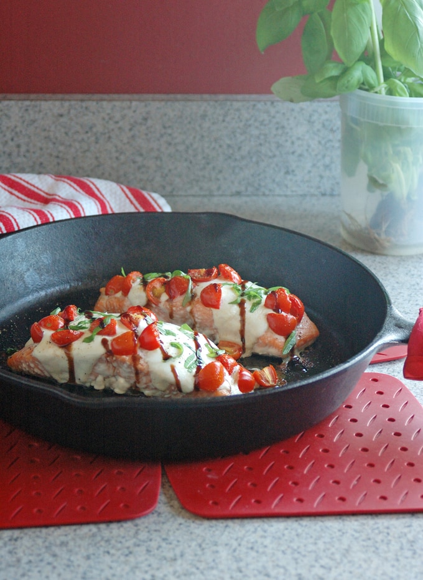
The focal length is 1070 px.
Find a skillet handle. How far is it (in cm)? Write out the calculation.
Position in the image: (395, 328)
Edges: (384, 346), (402, 315)
Size in pixels = √((402 - 384)² + (346 - 315)²) = 36 px
Actual size ≈ 2.7 cm
Depth = focal length · actual size / size in pixels = 1070 · 2.7 / 36 = 80.2 cm
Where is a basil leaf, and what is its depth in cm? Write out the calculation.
Position in the image: (315, 43)
Edges: (315, 72), (316, 12)
Size in pixels = √((316 - 315)² + (72 - 12)²) = 60 px
Actual size ≈ 5.6 cm
Depth = focal length · actual size / size in pixels = 1070 · 5.6 / 60 = 99.9 cm
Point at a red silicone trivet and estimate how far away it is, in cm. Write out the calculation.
Position in the image: (390, 353)
Edges: (370, 361), (407, 348)
Size in pixels = √((407 - 370)² + (361 - 348)²) = 39 px
Actual size ≈ 3.2 cm
Depth = focal length · actual size / size in pixels = 1070 · 3.2 / 39 = 87.8 cm
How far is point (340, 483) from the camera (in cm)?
73.7
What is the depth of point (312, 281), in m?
0.961
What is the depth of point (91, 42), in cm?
112.3
